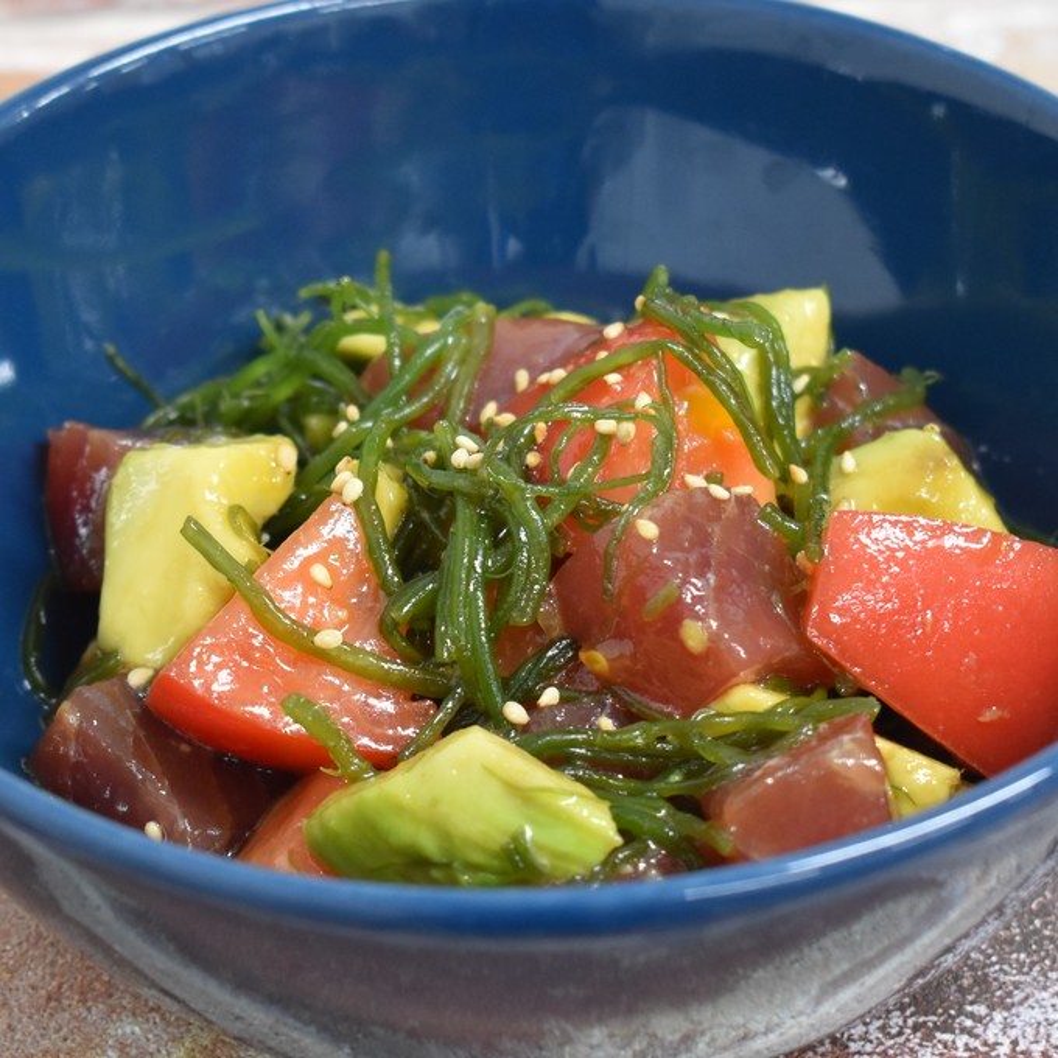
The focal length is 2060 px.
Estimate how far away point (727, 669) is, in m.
0.234
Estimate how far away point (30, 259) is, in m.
0.288
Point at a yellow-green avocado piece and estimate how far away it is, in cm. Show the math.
Location: (464, 820)
Edge pixels: (305, 823), (610, 817)
Apparent size = √((610 − 305)² + (823 − 817)²) = 305 px
Physical size ≈ 3.1 cm
Depth = focal length × physical size ÷ apparent size = 2060 × 3.1 ÷ 305 = 20.9 cm
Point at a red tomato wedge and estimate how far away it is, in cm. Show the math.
Location: (271, 671)
Edge pixels: (218, 749), (367, 559)
Apparent size = √((367 − 218)² + (749 − 559)²) = 241 px
Physical size ≈ 2.8 cm
Depth = focal length × physical size ÷ apparent size = 2060 × 2.8 ÷ 241 = 23.9 cm
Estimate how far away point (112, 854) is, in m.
0.191
